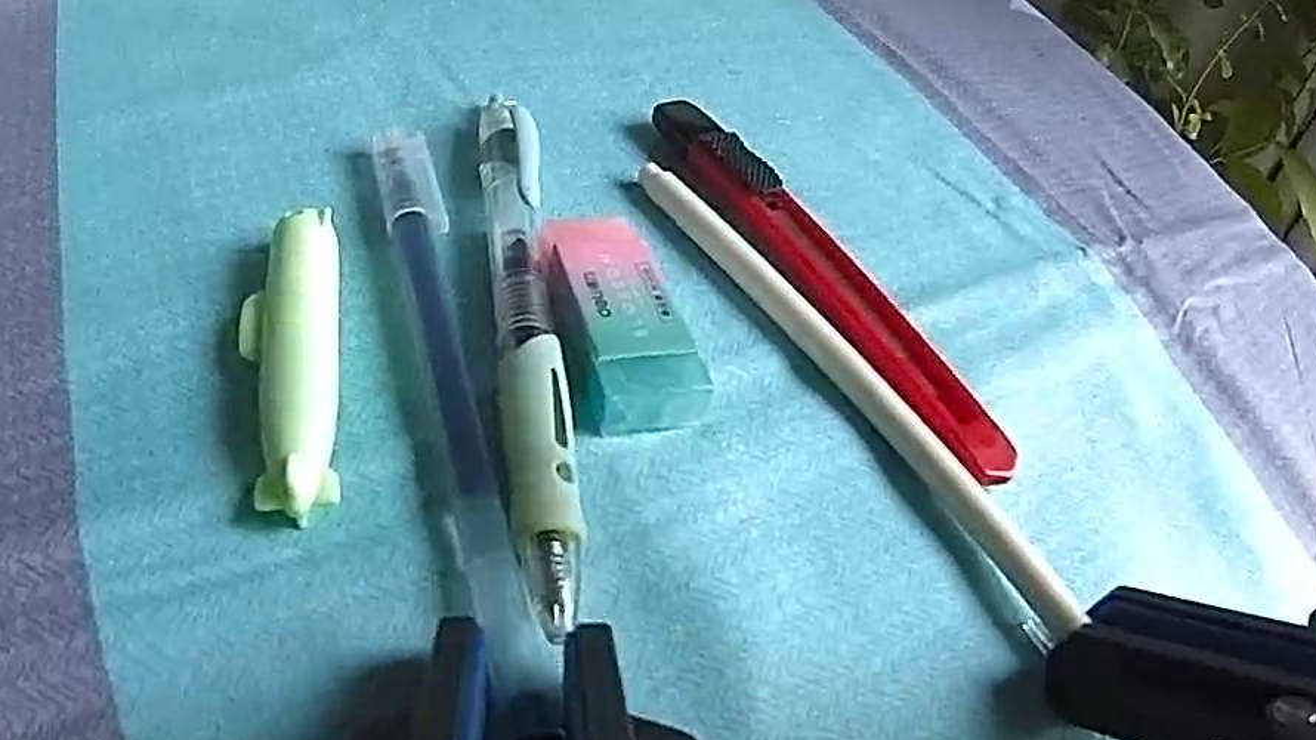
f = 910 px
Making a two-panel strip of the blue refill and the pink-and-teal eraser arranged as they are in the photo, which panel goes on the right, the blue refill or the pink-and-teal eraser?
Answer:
the pink-and-teal eraser
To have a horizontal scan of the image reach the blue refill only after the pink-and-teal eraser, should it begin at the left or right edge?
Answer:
right
